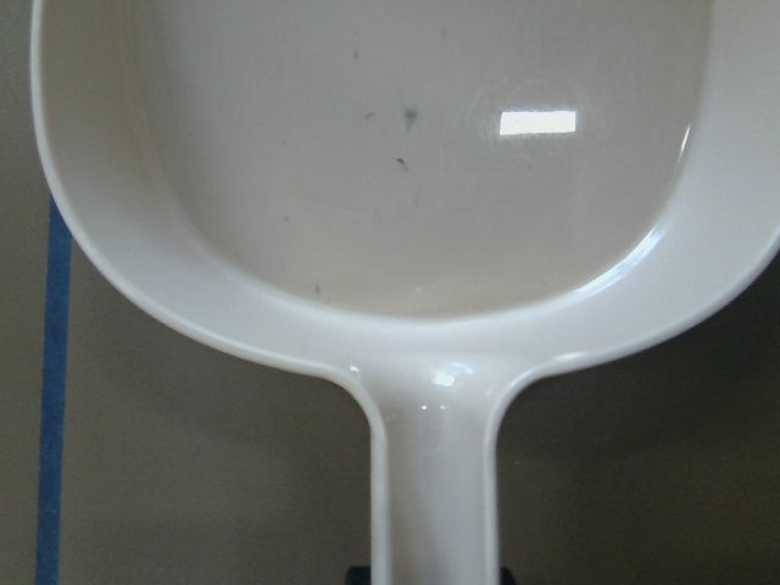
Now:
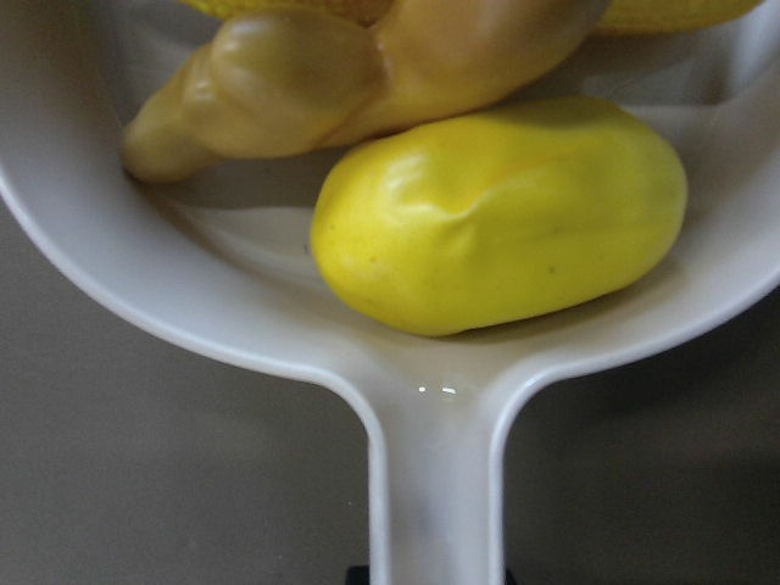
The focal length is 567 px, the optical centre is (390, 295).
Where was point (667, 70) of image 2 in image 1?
out of view
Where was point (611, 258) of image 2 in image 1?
out of view
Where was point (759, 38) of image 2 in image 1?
out of view
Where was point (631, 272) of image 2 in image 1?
out of view
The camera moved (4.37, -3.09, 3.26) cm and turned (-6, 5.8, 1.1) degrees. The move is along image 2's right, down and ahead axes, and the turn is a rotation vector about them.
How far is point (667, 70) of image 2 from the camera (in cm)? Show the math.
In image 1: out of view, so can't triangulate
Depth ≈ 17.8 cm
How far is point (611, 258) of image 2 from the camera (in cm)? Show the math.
In image 1: out of view, so can't triangulate
Depth ≈ 13.7 cm
